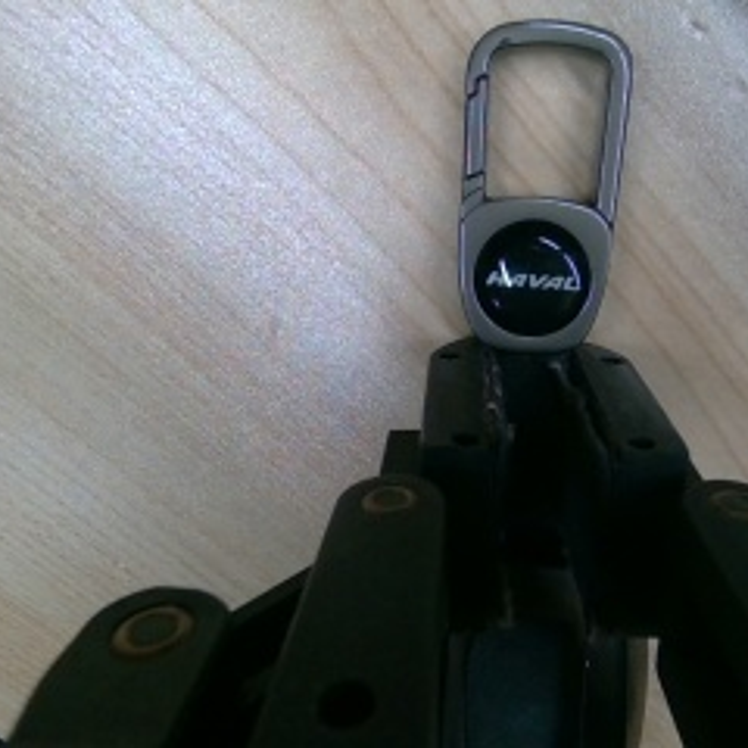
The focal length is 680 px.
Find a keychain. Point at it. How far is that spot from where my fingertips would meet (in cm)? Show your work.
Where the fingertips would meet: pixel (523, 413), depth ≈ 11.2 cm
Keychain: pixel (534, 235), depth ≈ 7.9 cm
Ahead = object depth − fingertip depth = 7.9 − 11.2 = -3.3 cm
Right of the fingertips ≈ -0.1 cm
Down from the fingertips ≈ -2.3 cm
Straight-line distance = √(ahead² + right² + down²) = √((-3.3)² + (-0.1)² + (-2.3)²) = 4.0 cm
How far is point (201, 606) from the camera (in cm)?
6.1
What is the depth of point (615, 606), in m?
0.08
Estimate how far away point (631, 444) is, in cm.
7.3
